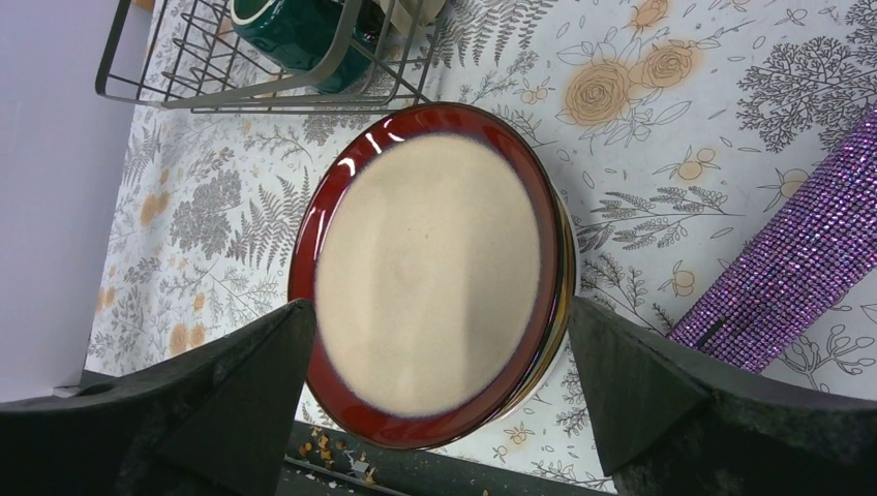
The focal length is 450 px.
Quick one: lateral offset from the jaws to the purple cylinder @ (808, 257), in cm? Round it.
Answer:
15cm to the right.
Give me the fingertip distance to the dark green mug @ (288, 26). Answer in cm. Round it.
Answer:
~27cm.
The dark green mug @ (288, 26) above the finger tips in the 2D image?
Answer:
Yes.
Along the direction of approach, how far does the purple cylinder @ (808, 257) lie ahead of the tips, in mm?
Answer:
~31mm.
